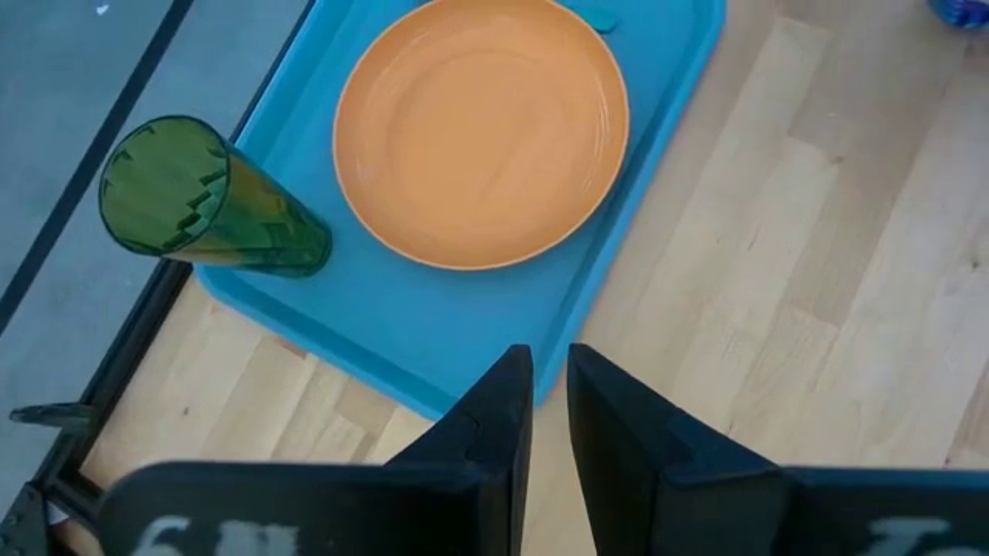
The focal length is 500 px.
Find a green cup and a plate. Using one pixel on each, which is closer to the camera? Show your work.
Green cup: at (193, 207), depth ≈ 35.9 cm
Plate: at (482, 122), depth ≈ 43.9 cm
Comparison: 35.9 < 43.9
Answer: green cup
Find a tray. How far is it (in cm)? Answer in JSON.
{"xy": [410, 323], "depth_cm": 42.6}
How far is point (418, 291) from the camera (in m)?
0.429
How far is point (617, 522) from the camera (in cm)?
7.3
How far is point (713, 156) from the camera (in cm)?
41.2
